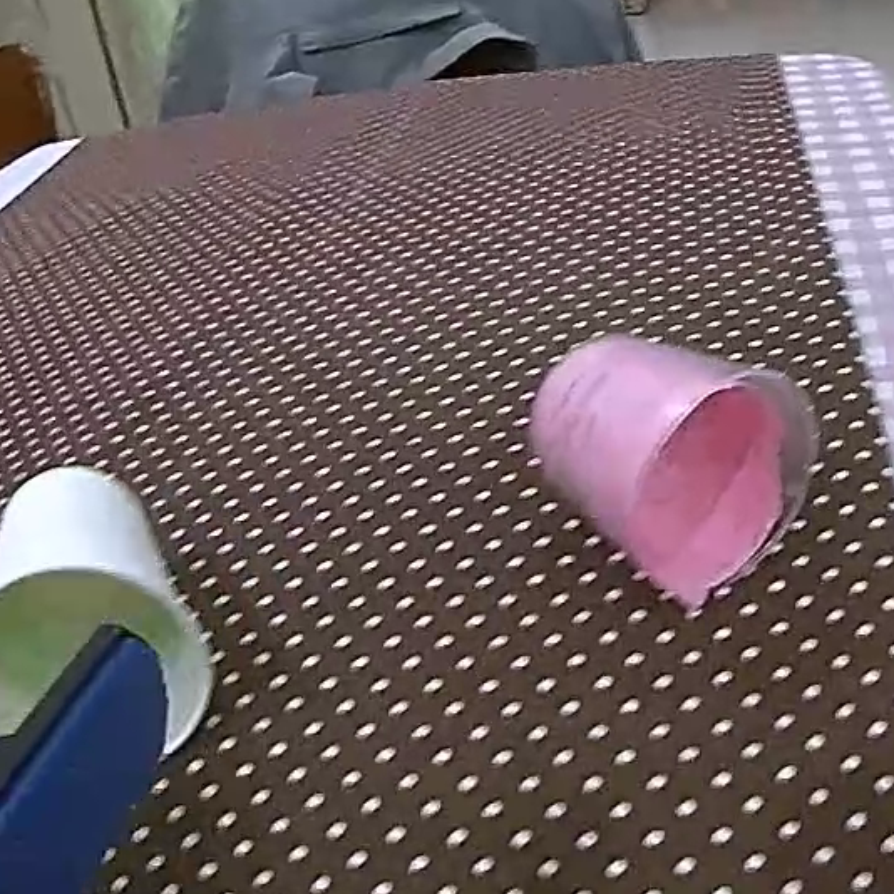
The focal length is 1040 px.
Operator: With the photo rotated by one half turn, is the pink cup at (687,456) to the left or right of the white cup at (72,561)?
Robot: left
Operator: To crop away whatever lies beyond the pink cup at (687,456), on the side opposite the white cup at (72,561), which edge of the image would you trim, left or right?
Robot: right
